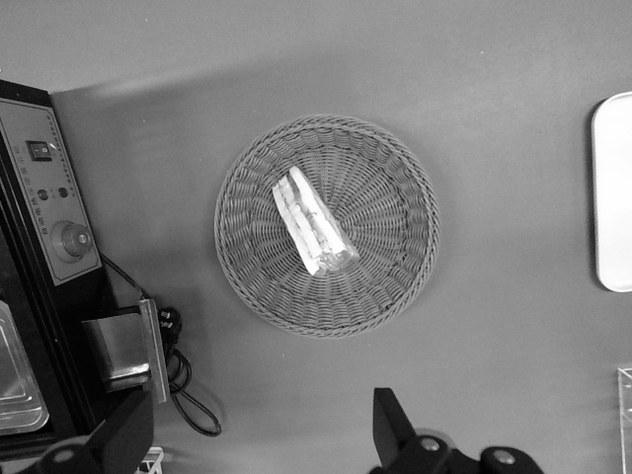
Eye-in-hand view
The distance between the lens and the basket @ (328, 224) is 17.4 in.
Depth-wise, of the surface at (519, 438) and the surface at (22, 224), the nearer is the surface at (22, 224).
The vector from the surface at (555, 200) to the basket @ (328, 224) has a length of 12.8 in.
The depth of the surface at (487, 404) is 23.2 in.
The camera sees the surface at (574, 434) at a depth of 23.2 in.
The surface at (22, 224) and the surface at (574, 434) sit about 31.9 in from each other.
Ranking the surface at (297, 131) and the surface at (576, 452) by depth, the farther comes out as the surface at (576, 452).
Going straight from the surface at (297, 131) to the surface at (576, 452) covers 25.4 in.
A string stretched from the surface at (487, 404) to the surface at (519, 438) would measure 3.2 in.
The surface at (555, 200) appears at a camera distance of 20.5 in.
